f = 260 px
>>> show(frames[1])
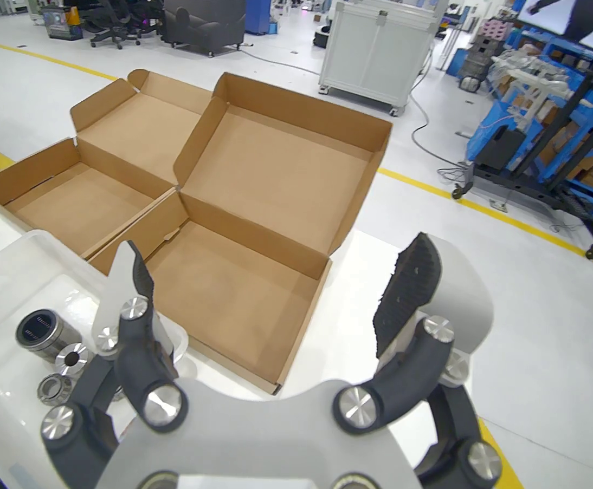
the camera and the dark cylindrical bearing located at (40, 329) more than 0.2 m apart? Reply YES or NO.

YES

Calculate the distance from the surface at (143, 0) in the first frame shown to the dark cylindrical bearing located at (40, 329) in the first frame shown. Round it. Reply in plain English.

Roughly 4.3 m in a straight line.

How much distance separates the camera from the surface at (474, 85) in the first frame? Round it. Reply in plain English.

The camera is 3.7 m from the surface at (474, 85) in the first frame.

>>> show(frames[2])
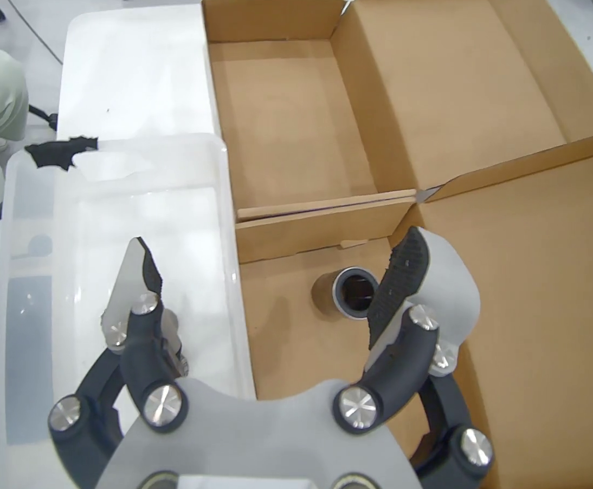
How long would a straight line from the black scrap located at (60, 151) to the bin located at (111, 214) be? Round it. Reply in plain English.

Straight line: 0.1 m.

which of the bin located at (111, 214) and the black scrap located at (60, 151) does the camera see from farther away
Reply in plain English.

The bin, it's more distant.

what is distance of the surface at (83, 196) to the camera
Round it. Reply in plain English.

Estimated at 0.3 m.

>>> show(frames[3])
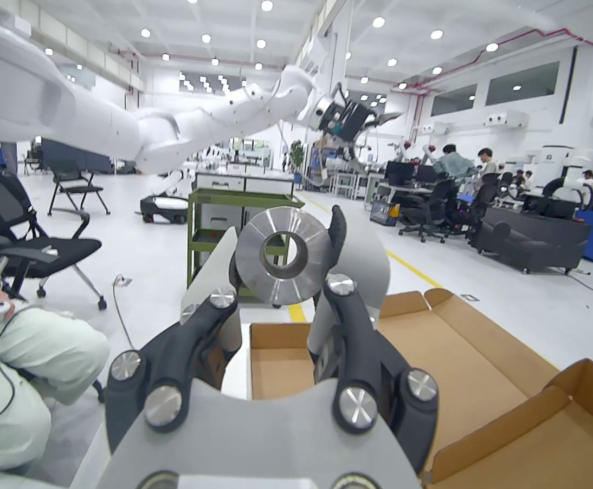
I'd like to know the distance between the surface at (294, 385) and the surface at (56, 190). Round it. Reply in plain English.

approx 4.1 m

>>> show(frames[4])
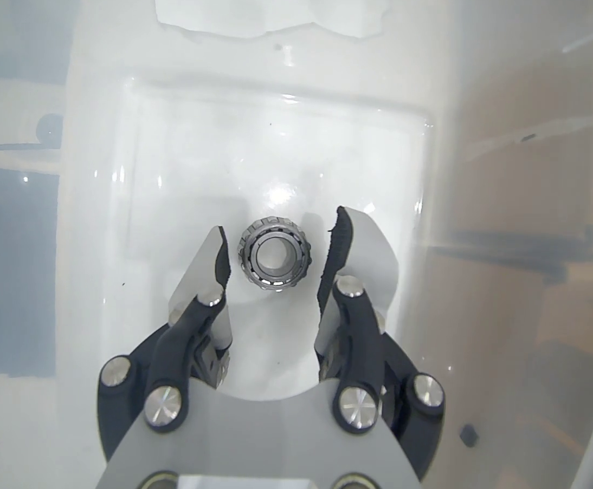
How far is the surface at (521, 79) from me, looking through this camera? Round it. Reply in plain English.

0.1 m from the camera.

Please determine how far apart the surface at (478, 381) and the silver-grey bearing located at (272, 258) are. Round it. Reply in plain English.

I get 0.1 m.

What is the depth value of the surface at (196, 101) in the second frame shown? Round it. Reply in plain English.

I'd say 0.3 m.

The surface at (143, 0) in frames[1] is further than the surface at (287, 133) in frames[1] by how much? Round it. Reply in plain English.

The surface at (143, 0) in frames[1] sits 2.3 m further back.

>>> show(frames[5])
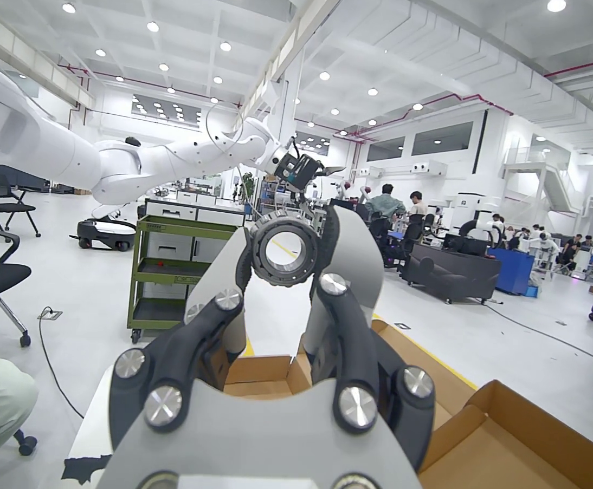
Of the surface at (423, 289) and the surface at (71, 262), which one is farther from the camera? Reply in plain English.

the surface at (423, 289)

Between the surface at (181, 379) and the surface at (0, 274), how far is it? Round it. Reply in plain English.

approx 1.7 m

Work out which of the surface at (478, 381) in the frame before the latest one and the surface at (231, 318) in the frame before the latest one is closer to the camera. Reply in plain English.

The surface at (478, 381) in the frame before the latest one, it seems.

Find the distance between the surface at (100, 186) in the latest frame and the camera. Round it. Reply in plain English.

Around 0.5 m.

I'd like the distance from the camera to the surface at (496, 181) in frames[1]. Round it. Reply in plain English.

Depth: 1.9 m.

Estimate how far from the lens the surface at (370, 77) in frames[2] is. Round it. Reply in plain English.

I'd estimate 0.3 m.

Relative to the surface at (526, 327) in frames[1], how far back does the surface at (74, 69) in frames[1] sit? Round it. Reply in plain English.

Close to 0.9 m.

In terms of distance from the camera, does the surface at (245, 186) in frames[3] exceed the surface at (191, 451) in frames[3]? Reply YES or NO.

YES

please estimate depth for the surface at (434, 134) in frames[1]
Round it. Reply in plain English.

The depth is 2.5 m.

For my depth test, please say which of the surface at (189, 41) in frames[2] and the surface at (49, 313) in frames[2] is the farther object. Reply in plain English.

The surface at (189, 41) in frames[2] is further.

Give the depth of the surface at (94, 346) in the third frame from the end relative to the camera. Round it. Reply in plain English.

Estimated at 0.7 m.

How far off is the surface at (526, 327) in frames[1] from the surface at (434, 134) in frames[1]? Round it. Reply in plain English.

Roughly 1.9 m.

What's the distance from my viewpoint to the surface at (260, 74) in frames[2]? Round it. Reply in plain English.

0.4 m, roughly.

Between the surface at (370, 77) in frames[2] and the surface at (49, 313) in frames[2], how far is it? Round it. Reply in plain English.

It comes to 0.5 m.

